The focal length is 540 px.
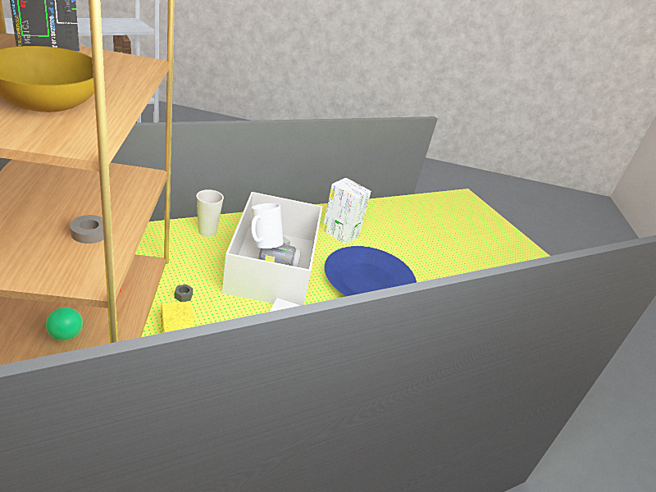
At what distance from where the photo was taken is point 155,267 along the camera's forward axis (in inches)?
52.27

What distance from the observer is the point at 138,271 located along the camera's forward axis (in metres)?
1.304

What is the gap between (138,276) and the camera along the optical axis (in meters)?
1.290

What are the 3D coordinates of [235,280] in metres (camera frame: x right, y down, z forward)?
(-0.220, 0.081, 1.291)

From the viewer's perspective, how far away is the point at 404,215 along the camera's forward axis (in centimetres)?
179.1

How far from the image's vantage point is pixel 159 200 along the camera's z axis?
5.936ft

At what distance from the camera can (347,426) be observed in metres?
1.125

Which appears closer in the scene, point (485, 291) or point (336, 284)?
point (485, 291)

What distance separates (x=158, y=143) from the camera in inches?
66.53

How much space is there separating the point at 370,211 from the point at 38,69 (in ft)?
3.599

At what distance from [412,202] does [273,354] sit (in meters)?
1.121

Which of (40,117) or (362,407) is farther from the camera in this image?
(362,407)

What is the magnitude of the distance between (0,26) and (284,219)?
0.788 meters

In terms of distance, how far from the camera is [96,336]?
112.0 cm

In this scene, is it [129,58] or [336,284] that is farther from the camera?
[336,284]

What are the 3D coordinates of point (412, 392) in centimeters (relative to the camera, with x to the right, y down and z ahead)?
(18.0, 31.4, 116.5)

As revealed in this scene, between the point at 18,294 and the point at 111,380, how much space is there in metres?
0.241

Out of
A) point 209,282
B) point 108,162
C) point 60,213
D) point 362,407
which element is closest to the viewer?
point 108,162

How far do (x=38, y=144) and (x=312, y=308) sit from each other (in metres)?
0.454

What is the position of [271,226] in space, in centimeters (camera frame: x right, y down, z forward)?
(-14.0, -4.7, 133.5)

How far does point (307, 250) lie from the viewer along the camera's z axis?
1.524 meters

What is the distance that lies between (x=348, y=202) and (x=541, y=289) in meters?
0.583

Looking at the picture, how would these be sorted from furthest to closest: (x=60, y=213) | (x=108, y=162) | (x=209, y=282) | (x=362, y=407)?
(x=209, y=282) → (x=362, y=407) → (x=60, y=213) → (x=108, y=162)
